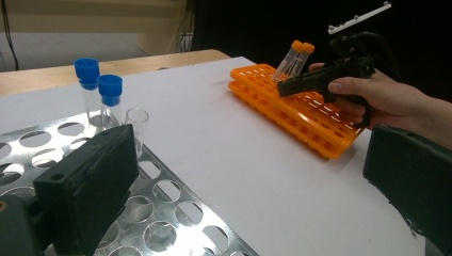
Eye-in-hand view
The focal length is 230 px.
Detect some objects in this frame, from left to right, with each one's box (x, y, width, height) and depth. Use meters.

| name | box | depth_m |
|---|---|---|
| metal test tube rack | [0, 114, 258, 142] | 0.148 |
| test tube with blue cap | [74, 58, 26, 68] | 0.164 |
| test tube with blue cap | [97, 75, 27, 55] | 0.158 |
| clear open test tube | [125, 108, 24, 49] | 0.159 |
| orange plastic test tube rack | [228, 64, 136, 95] | 0.360 |
| clear open test tube | [272, 39, 31, 43] | 0.397 |

